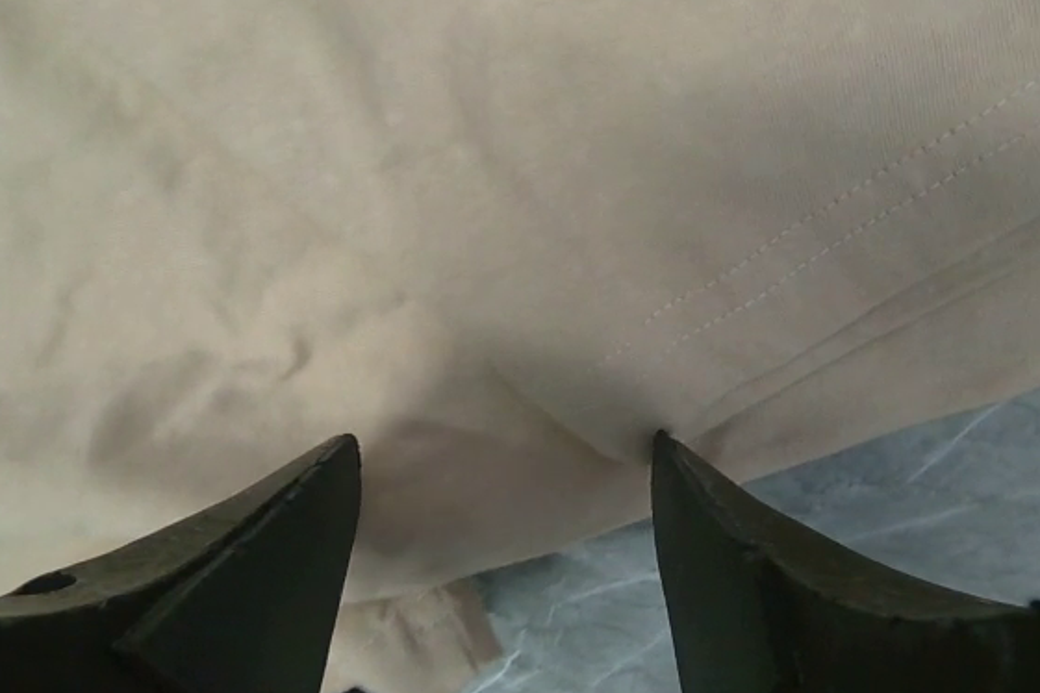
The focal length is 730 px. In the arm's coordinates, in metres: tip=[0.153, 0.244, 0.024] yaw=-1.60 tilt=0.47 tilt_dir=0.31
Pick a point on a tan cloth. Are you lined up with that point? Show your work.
Tan cloth: pixel (510, 201)
Going straight down, the gripper lands at: (517, 418)
Error right in the picture ≈ 0.000 m
Error up in the picture ≈ 0.049 m
Picture right, in the arm's axes = (cos(yaw), sin(yaw)) = (cos(-1.60), sin(-1.60)) = (-0.029, -1.000)
Picture up, in the arm's axes = (-sin(yaw), cos(yaw)) = (1.000, -0.029)
Move = error right * picture right + error up * picture up = 0.000 * (-0.029, -1.000) + 0.049 * (1.000, -0.029) = (0.049, -0.001) m
New position = tip + move = (0.153, 0.244) + (0.049, -0.001) = (0.202, 0.243) m
Length of the move = sqrt(0.049^2 + (-0.001)^2) = 0.049 m
Lined up (within 0.02 m)? 0.049 >= 0.02, so no
